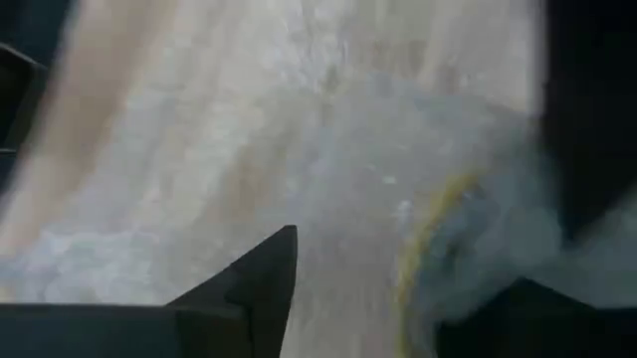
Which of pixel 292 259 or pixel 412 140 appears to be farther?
pixel 412 140

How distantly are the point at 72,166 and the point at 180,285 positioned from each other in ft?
0.28

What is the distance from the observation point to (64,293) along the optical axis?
0.17 meters

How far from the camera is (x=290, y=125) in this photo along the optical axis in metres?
0.19

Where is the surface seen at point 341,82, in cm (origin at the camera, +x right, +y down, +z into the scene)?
(1.4, -5.9, 19.4)

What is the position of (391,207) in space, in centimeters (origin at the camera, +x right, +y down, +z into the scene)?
(4.3, 1.6, 19.1)

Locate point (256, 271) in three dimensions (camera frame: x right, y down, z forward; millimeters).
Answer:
(-14, 20, 70)

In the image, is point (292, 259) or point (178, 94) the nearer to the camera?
point (292, 259)

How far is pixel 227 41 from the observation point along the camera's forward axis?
0.611ft

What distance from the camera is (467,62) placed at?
206 mm

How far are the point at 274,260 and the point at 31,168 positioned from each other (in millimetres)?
169

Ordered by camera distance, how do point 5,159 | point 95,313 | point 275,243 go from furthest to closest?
1. point 5,159
2. point 275,243
3. point 95,313

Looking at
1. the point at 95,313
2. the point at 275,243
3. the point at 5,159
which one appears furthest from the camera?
the point at 5,159

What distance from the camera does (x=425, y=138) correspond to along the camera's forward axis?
196 millimetres

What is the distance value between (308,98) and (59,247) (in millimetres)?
155

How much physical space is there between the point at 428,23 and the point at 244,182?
0.15m

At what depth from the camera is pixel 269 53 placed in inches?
7.44

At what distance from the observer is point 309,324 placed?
180 millimetres

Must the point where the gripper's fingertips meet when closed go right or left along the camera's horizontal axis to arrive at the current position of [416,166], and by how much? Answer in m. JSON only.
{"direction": "right", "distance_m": 0.048}

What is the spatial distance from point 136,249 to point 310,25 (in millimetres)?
161

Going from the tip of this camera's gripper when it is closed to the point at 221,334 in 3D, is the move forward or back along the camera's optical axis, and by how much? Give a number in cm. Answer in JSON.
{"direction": "back", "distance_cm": 6.4}

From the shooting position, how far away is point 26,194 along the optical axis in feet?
0.55

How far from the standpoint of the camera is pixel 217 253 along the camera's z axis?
17.6 cm

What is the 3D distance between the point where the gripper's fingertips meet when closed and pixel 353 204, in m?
0.08

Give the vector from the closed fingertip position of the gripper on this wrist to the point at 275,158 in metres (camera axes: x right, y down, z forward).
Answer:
(-0.035, -0.031, 0.076)

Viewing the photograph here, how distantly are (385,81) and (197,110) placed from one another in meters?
0.11
